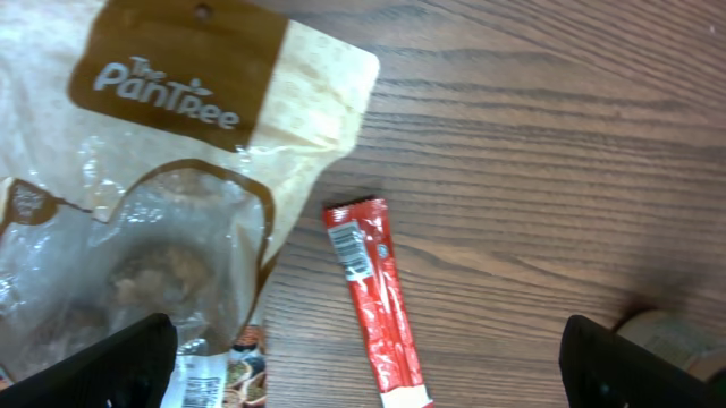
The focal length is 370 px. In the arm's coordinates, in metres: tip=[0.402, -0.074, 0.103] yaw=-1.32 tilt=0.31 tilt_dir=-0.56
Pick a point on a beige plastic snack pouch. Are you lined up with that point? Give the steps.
Beige plastic snack pouch: pixel (183, 102)
Going straight down, the gripper lands at: (315, 218)
Error right in the picture ≈ -0.055 m
Error up in the picture ≈ 0.059 m
Picture right, in the arm's axes = (cos(yaw), sin(yaw)) = (cos(-1.32), sin(-1.32)) = (0.248, -0.969)
Picture up, in the arm's axes = (-sin(yaw), cos(yaw)) = (0.969, 0.248)
Move = error right × picture right + error up × picture up = -0.055 × (0.248, -0.969) + 0.059 × (0.969, 0.248) = (0.044, 0.068) m
Target = tip + move = (0.402, -0.074) + (0.044, 0.068) = (0.446, -0.006) m
Distance to move = √(0.044² + 0.068²) = 0.081 m
Lined up (within 0.02 m)? 0.081 ≥ 0.02, so no
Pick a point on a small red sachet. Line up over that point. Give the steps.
Small red sachet: pixel (356, 221)
Going straight down, the gripper lands at: (315, 218)
Error right in the picture ≈ 0.021 m
Error up in the picture ≈ 0.000 m
Picture right, in the arm's axes = (cos(yaw), sin(yaw)) = (cos(-1.32), sin(-1.32)) = (0.248, -0.969)
Picture up, in the arm's axes = (-sin(yaw), cos(yaw)) = (0.969, 0.248)
Move = error right × picture right + error up × picture up = 0.021 × (0.248, -0.969) + 0.000 × (0.969, 0.248) = (0.005, -0.020) m
Target = tip + move = (0.402, -0.074) + (0.005, -0.020) = (0.407, -0.094) m
Distance to move = √(0.005² + (-0.020)²) = 0.021 m
Lined up to begin with (within 0.02 m)? 0.021 ≥ 0.02, so no
